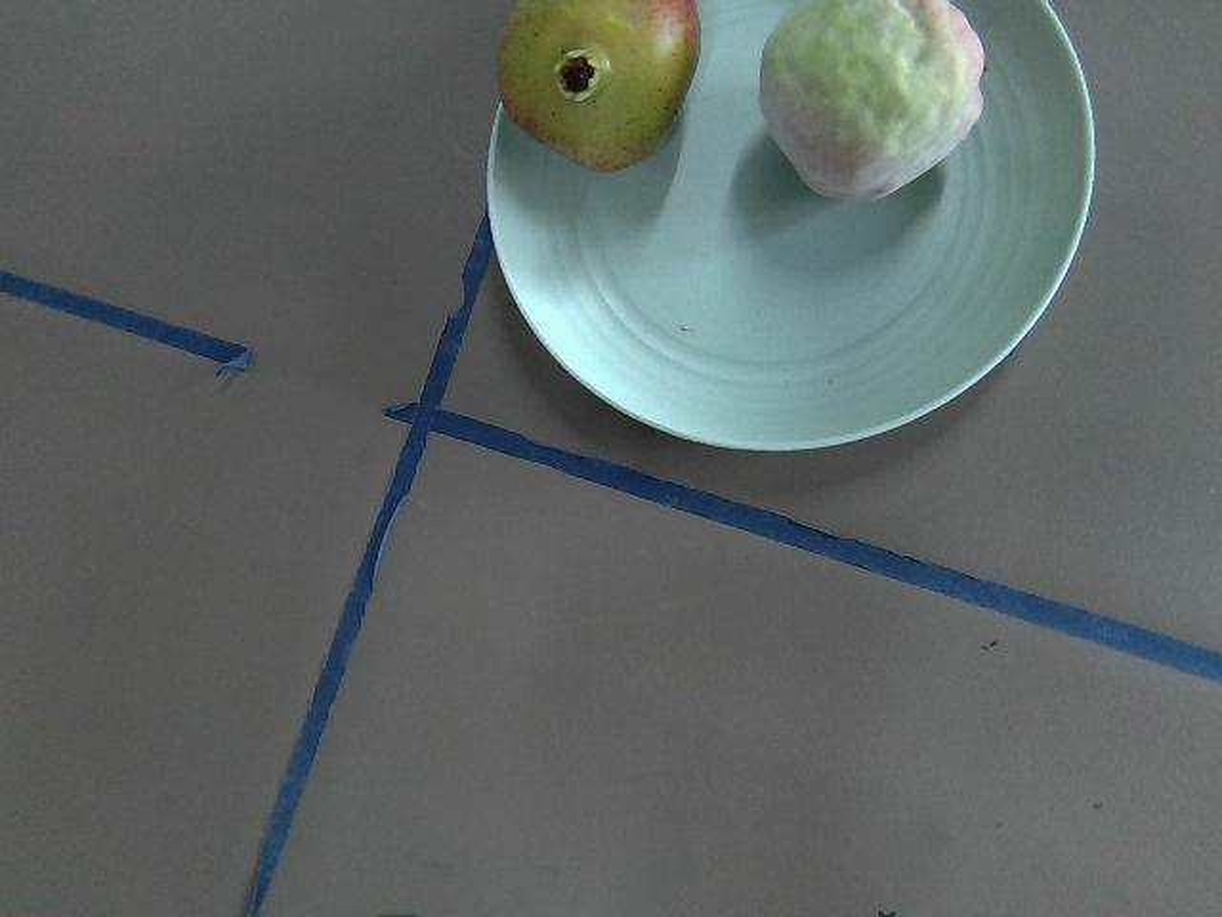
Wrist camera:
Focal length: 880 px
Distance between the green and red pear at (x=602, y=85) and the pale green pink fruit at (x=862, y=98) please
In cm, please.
~8.7 centimetres

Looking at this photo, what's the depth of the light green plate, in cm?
~35.8 centimetres

